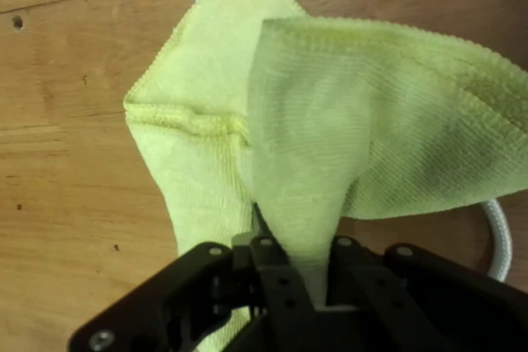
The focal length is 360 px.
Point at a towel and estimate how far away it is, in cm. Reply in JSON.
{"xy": [328, 119], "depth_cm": 13.6}
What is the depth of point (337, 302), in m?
0.124
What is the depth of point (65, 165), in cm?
25.2
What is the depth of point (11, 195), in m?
0.280
